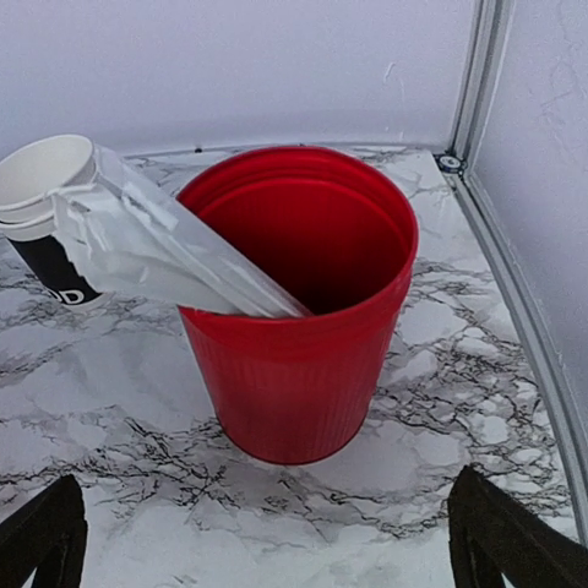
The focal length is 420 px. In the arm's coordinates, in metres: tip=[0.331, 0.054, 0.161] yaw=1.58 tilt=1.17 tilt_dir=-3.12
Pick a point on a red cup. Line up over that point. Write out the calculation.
Red cup: at (324, 223)
Spot straight below the gripper: (276, 557)
Error right in the image ≈ 0.031 m
Error up in the image ≈ 0.151 m
Image right, in the arm's axes = (cos(yaw), sin(yaw)) = (cos(1.58), sin(1.58)) = (-0.009, 1.000)
Image up, in the arm's axes = (-sin(yaw), cos(yaw)) = (-1.000, -0.009)
Move = error right × image right + error up × image up = 0.031 × (-0.009, 1.000) + 0.151 × (-1.000, -0.009) = (-0.151, 0.030) m
Goal = tip + move = (0.331, 0.054) + (-0.151, 0.030) = (0.180, 0.084) m
Distance to move = √((-0.151)² + 0.030²) = 0.154 m
Already lined up (within 0.02 m)? 0.154 ≥ 0.02, so no
